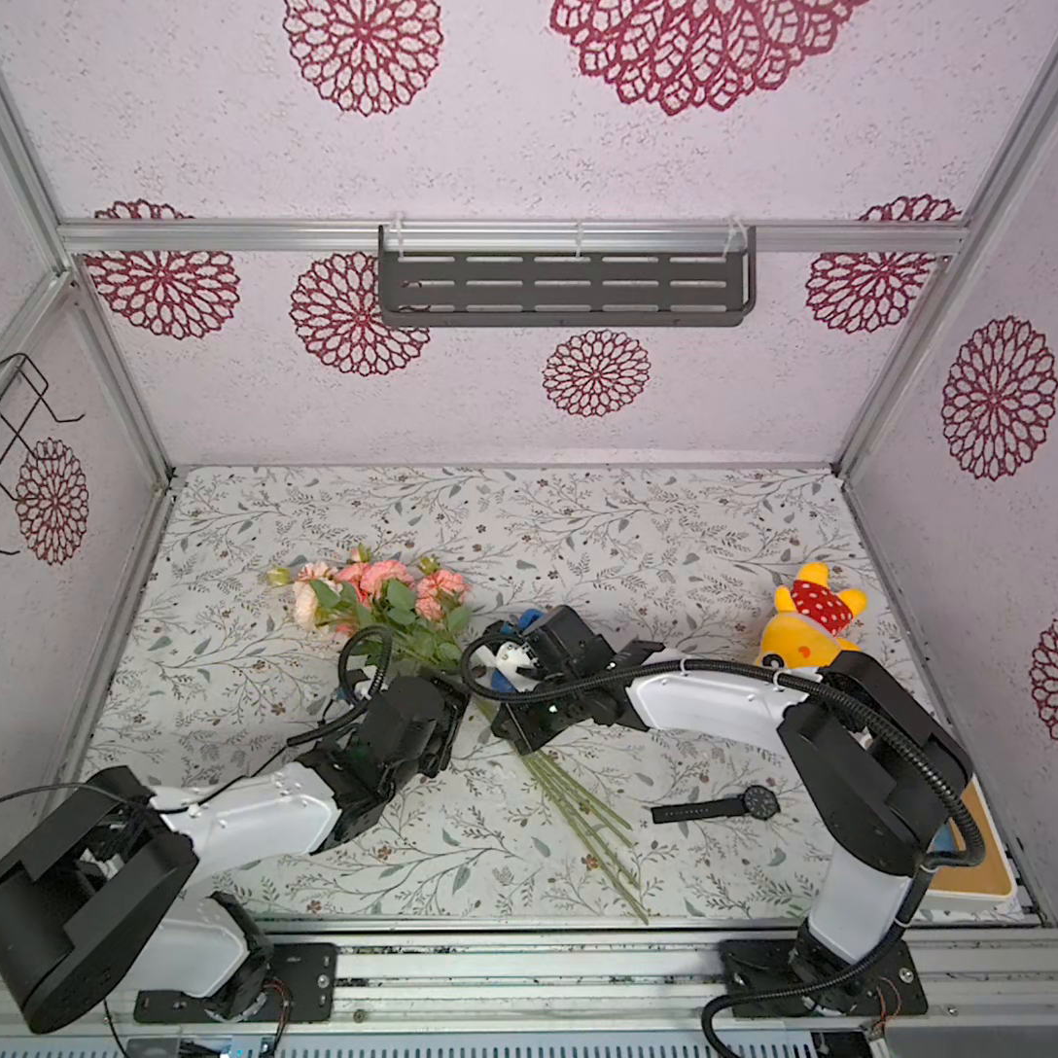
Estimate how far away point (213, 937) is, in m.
0.597
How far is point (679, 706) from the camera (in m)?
0.628
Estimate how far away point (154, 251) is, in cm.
97.6
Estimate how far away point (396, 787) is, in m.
0.702
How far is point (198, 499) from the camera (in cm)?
119.9
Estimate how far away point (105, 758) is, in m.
0.914
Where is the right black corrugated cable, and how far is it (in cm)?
(799, 676), 54.3 cm
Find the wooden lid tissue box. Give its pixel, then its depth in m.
(988, 885), 0.765 m
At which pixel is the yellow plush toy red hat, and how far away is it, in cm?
(812, 621), 96.4 cm
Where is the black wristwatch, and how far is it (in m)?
(763, 802), 0.871 m
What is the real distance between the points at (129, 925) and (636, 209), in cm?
93.2
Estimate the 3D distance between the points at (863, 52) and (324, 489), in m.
0.920
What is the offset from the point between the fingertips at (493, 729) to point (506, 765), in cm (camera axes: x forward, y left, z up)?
0.2, -1.6, -4.6
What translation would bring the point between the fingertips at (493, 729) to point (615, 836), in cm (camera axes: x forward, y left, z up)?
-7.4, -13.8, -10.4
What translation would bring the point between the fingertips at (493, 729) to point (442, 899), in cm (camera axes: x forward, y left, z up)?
-10.0, 5.9, -16.4
